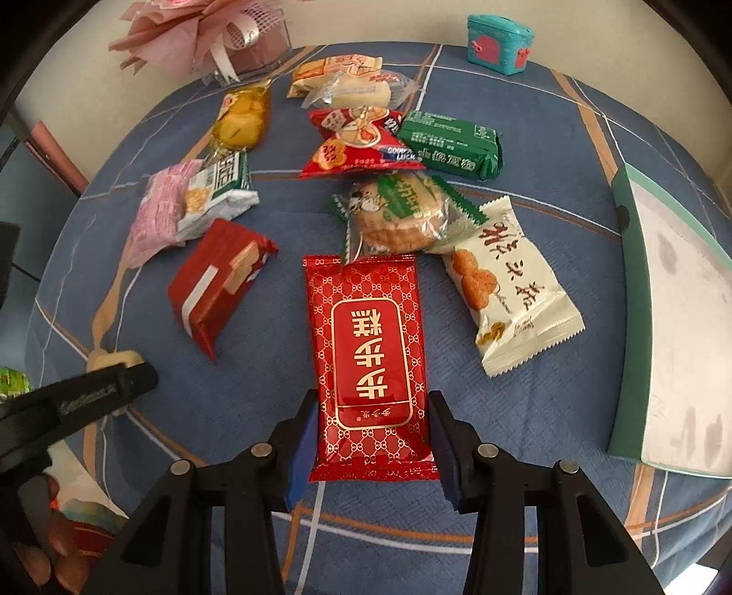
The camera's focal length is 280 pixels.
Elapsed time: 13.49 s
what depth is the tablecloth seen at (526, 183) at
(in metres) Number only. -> 0.163
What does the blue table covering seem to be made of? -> Fabric
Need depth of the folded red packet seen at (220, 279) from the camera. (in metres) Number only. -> 0.138
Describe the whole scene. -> Many wrapped snacks in red, green, pink, yellow and cream packaging lie on a dark blue cloth with white and orange lines. Black gripper jaws are on either side of a red patterned packet in the foreground. A white board with a green edge is on the right, and a small teal container sits at the back.
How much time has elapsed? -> 13.49 seconds have elapsed.
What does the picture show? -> A black gripper is positioned around a red packet on a table scattered with wrapped snacks.
